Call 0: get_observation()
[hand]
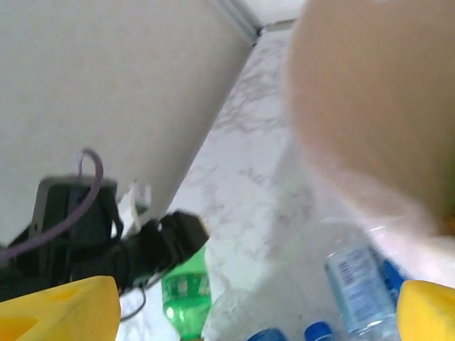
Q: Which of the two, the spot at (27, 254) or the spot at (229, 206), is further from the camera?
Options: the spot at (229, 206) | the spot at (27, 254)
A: the spot at (229, 206)
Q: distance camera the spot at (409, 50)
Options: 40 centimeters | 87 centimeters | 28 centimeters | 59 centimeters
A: 28 centimeters
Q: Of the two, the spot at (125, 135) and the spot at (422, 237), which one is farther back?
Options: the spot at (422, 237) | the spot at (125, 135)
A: the spot at (125, 135)
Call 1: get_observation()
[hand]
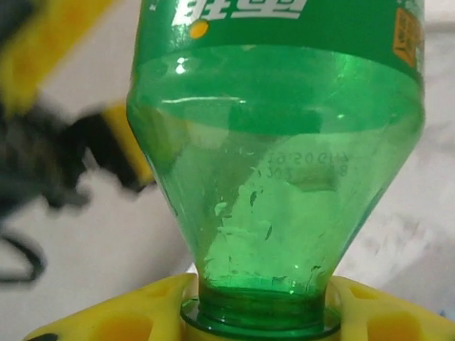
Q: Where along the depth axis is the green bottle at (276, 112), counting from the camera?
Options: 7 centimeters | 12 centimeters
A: 7 centimeters
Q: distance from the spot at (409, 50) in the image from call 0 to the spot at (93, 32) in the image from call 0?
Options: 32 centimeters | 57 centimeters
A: 57 centimeters
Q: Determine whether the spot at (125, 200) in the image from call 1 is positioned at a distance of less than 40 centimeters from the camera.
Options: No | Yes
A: No
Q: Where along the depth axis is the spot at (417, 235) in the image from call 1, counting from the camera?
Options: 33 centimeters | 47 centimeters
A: 47 centimeters
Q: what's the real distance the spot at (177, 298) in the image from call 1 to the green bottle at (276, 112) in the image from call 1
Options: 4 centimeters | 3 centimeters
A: 4 centimeters
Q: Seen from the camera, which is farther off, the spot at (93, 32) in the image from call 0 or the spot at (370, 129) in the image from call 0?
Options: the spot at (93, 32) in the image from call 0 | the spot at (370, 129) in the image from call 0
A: the spot at (93, 32) in the image from call 0
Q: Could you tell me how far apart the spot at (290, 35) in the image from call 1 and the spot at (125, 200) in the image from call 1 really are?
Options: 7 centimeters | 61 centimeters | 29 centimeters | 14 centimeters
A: 61 centimeters
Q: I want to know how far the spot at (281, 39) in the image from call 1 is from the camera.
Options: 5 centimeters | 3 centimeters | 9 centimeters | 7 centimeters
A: 7 centimeters
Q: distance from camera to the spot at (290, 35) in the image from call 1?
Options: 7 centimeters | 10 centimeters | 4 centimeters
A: 7 centimeters
